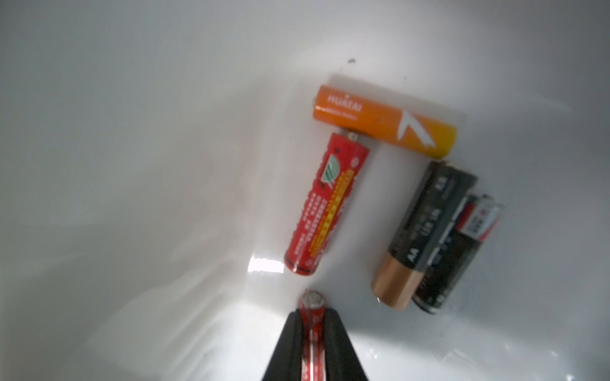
the red battery at (x=346, y=154) tip-to-tip length ... 5 centimetres.
the red battery at (x=346, y=154) → the orange battery at (x=403, y=129) length ... 2 centimetres.
the orange battery at (x=403, y=129) len ... 5 centimetres.
the black-and-silver battery at (x=477, y=220) distance from lens ... 7 centimetres.
the orange battery at (x=403, y=129) depth from viewpoint ... 7 centimetres.
